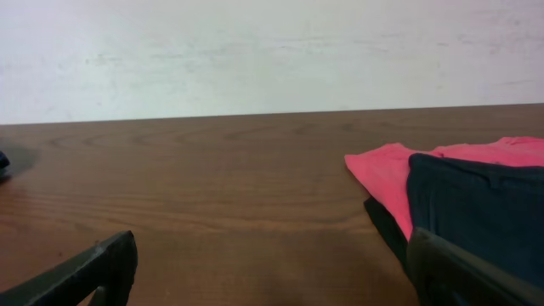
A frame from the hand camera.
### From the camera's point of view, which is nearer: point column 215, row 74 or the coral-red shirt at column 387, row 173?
The coral-red shirt at column 387, row 173 is the nearer one.

